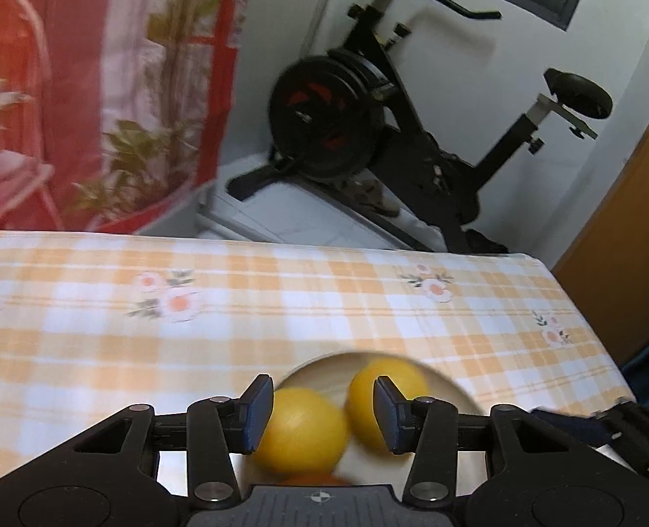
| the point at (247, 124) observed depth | 136.5 centimetres |
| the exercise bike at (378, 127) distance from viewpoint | 112.6 centimetres |
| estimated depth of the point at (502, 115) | 111.5 centimetres |
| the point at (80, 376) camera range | 21.3 centimetres |
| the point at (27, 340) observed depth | 21.5 centimetres |
